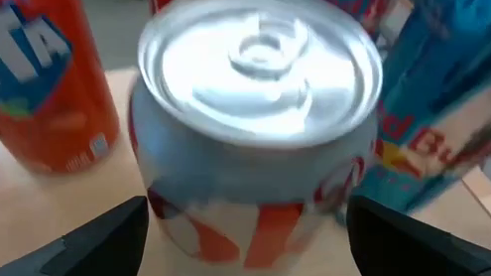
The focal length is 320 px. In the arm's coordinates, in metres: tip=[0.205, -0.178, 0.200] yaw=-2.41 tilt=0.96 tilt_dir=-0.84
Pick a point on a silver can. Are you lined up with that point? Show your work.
Silver can: at (254, 129)
Where the gripper would land, going straight down: (255, 214)
Gap right in the picture ≈ -0.005 m
Gap up in the picture ≈ -0.003 m
Picture right, in the arm's axes = (cos(yaw), sin(yaw)) = (cos(-2.41), sin(-2.41)) = (-0.744, -0.668)
Picture up, in the arm's axes = (-sin(yaw), cos(yaw)) = (0.668, -0.744)
Move = gap right * picture right + gap up * picture up = -0.005 * (-0.744, -0.668) + (-0.003) * (0.668, -0.744) = (0.002, 0.006) m
New position = tip + move = (0.205, -0.178) + (0.002, 0.006) = (0.207, -0.172) m
Length of the move = sqrt(0.002^2 + 0.006^2) = 0.006 m
Lined up (within 0.02 m)? 0.006 < 0.02, so yes
